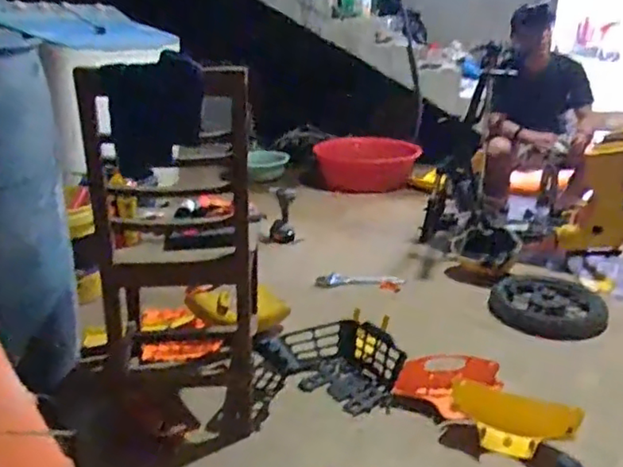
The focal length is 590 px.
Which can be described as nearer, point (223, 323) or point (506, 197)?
point (223, 323)

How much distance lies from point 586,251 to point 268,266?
49.53 inches

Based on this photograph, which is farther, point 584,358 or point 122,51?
point 122,51

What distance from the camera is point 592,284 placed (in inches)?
90.03

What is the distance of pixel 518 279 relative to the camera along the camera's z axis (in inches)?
84.01

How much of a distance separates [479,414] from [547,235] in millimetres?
1159

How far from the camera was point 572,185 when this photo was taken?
107.10 inches

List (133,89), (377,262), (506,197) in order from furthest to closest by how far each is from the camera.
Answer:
1. (506,197)
2. (377,262)
3. (133,89)

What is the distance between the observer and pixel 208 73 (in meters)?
1.19

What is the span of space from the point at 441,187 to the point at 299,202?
1.989ft

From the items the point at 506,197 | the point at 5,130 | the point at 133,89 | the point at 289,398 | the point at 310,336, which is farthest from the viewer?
the point at 506,197

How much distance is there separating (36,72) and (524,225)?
188.9 centimetres

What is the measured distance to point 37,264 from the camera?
1433mm

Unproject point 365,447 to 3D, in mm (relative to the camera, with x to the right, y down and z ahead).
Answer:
(132, 520, 1431)

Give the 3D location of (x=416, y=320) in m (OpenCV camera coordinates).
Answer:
(0.334, 0.276, 1.869)

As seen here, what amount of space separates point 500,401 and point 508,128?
1.56 metres

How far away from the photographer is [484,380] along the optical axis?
1.53m

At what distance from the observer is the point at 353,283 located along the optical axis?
216.5 centimetres

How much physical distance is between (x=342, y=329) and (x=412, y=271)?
2.379 feet

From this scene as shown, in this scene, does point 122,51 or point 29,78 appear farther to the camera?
point 122,51

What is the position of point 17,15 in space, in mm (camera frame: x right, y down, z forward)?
(-1164, -865, 2338)

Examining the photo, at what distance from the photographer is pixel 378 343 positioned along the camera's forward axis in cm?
165.4

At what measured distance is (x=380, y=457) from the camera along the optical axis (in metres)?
1.40
